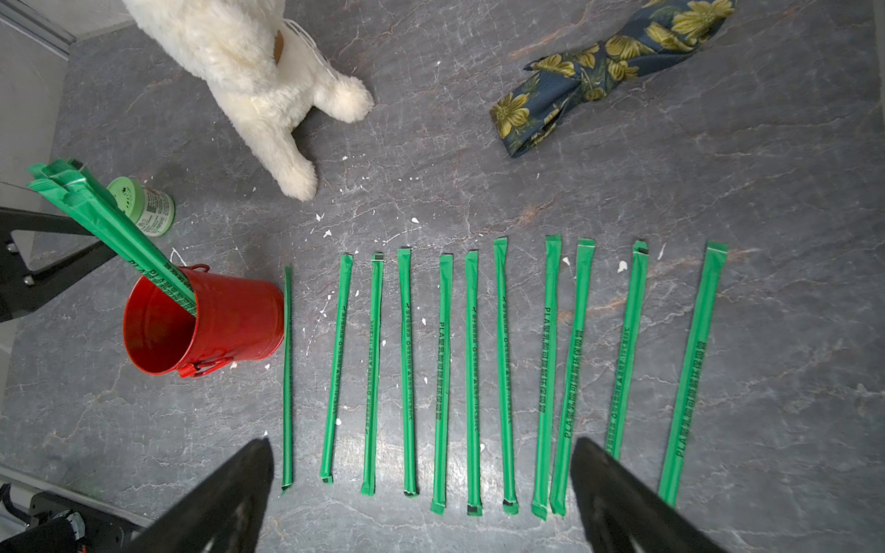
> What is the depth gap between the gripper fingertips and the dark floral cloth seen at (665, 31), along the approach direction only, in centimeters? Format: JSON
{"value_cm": 25.5}
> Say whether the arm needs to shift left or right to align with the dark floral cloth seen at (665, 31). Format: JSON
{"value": "right"}
